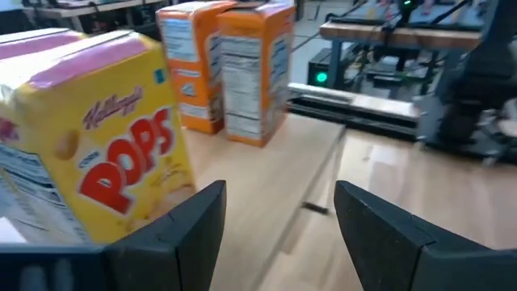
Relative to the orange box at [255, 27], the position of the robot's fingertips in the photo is lower.
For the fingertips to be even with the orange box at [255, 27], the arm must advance 12 cm.
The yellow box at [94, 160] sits 8 cm from the gripper's fingertips.
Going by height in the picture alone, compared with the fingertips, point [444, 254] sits lower.
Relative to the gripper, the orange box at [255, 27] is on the left.
